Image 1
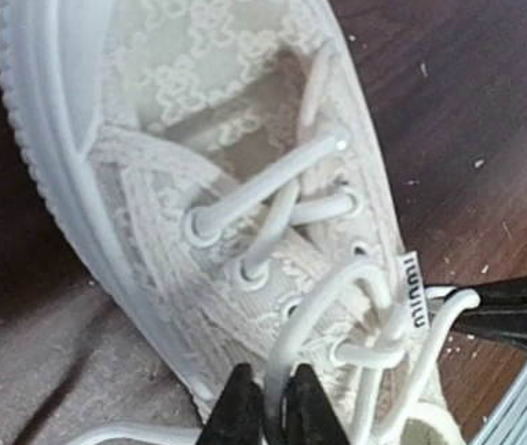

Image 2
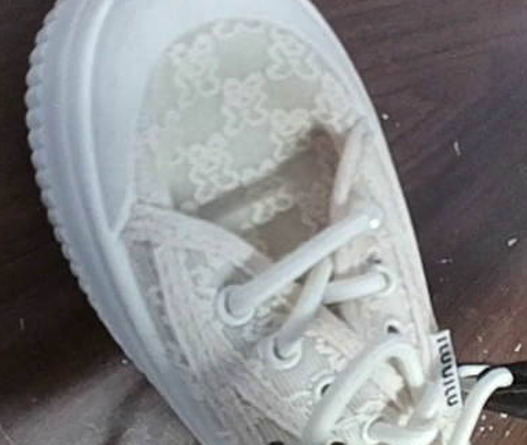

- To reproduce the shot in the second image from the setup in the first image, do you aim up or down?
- up
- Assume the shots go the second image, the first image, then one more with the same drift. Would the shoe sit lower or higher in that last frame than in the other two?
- higher
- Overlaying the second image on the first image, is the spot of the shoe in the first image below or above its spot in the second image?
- above
